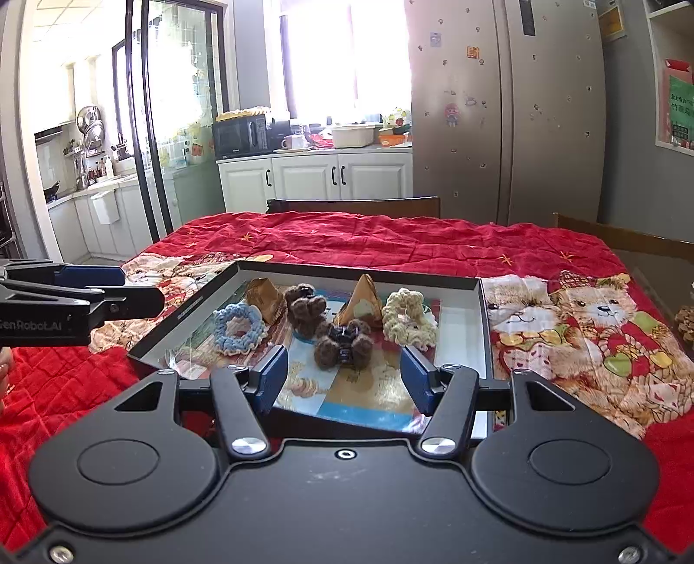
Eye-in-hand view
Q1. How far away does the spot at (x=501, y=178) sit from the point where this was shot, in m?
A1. 1.247

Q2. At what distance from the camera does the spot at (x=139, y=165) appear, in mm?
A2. 1556

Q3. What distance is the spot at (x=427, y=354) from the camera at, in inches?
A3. 11.3

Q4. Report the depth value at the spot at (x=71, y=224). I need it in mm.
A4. 2603

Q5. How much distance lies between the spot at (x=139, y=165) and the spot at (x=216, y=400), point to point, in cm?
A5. 201.7

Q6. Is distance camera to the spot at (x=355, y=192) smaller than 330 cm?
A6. Yep

